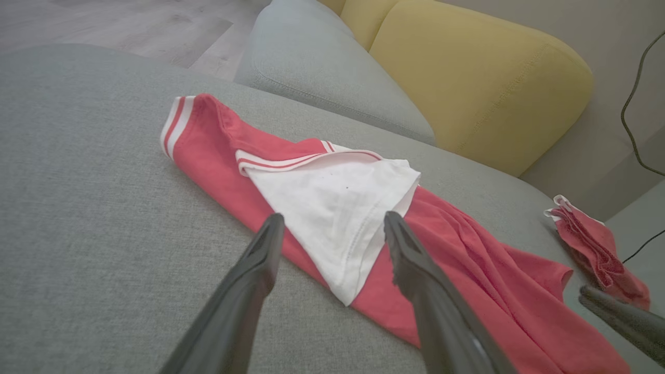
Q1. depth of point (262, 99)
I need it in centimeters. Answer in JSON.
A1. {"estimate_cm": 35.8}

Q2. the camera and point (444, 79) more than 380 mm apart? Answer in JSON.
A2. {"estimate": true}

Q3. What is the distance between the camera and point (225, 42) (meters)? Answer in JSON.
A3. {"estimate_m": 1.607}

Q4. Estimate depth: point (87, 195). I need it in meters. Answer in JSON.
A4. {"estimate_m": 0.156}

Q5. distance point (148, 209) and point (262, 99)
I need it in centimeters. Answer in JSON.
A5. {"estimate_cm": 24.3}

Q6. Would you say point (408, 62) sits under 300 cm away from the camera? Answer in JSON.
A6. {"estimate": true}

